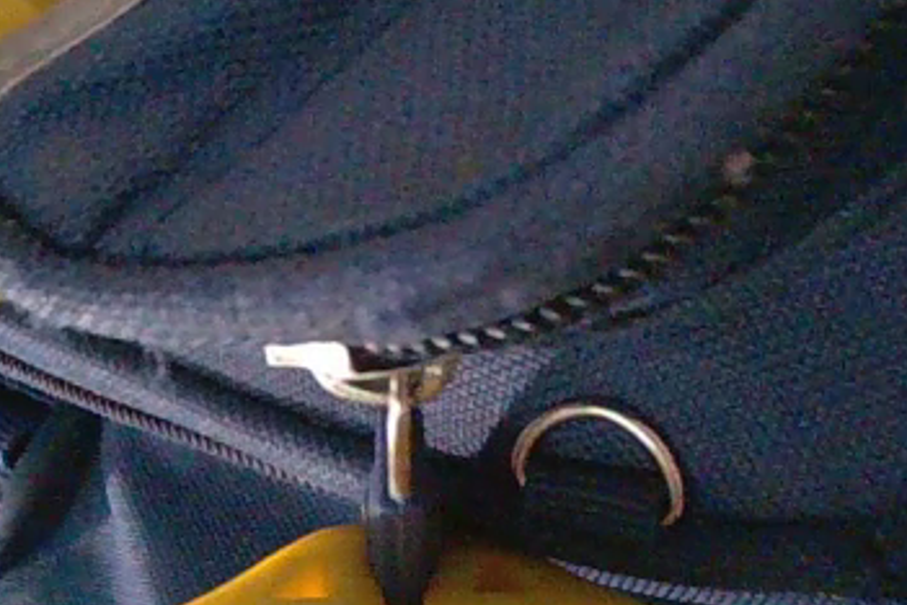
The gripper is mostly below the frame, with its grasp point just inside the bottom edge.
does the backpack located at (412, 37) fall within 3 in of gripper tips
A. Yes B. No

A. Yes

